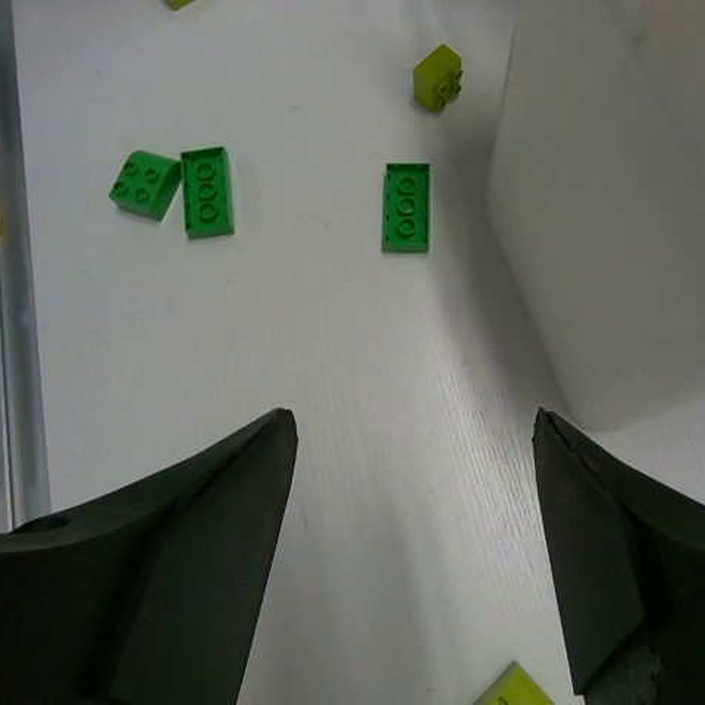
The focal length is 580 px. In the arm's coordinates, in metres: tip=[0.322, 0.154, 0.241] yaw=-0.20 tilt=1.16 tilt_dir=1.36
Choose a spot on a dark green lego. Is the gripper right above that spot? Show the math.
Dark green lego: at (207, 187)
Spot straight below the gripper: (415, 482)
Gap right in the picture ≈ -0.153 m
Gap up in the picture ≈ 0.205 m
Picture right, in the arm's axes = (cos(yaw), sin(yaw)) = (cos(-0.20), sin(-0.20)) = (0.980, -0.199)
Picture up, in the arm's axes = (-sin(yaw), cos(yaw)) = (0.199, 0.980)
Move = gap right * picture right + gap up * picture up = -0.153 * (0.980, -0.199) + 0.205 * (0.199, 0.980) = (-0.109, 0.231) m
Target = tip + move = (0.322, 0.154) + (-0.109, 0.231) = (0.213, 0.385) m
Distance to move = sqrt((-0.109)^2 + 0.231^2) = 0.255 m
Lined up (within 0.02 m)? 0.255 >= 0.02, so no
